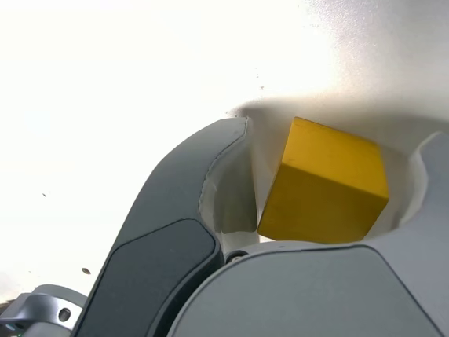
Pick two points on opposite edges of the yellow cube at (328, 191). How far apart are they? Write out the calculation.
Physical size ≈ 4.0 cm
Opposite edges: (276, 175), (382, 209)
Apparent size = sqrt((382 - 276)^2 + (209 - 175)^2) = 111 px
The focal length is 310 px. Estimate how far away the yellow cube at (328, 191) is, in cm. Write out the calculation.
Distance from the camera = focal length * physical size / apparent size = 310 * 4.0 / 111 = 11.2 cm
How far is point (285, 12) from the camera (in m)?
0.119
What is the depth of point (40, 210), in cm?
23.8
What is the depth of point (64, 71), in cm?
16.0
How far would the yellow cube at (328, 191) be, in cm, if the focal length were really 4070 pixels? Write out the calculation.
Distance from the camera = focal length * physical size / apparent size = 4070 * 4.0 / 111 = 146.7 cm
